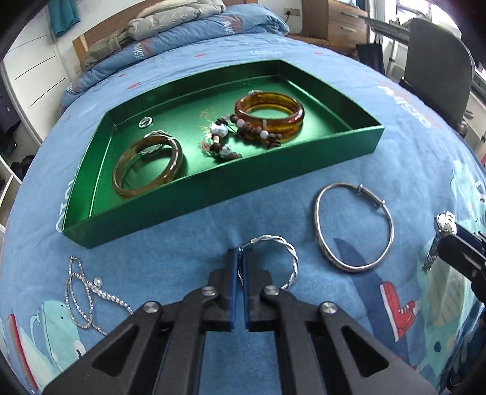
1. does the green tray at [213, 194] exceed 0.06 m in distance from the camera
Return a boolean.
true
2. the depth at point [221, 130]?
about 0.166 m
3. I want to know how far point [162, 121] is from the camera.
about 0.215 m
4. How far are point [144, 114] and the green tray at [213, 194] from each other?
about 0.215 m
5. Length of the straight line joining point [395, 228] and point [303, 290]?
about 0.091 m
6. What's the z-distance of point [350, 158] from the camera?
about 0.144 m
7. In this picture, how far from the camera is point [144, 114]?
about 0.236 m
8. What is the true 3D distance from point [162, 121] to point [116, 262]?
about 0.185 m
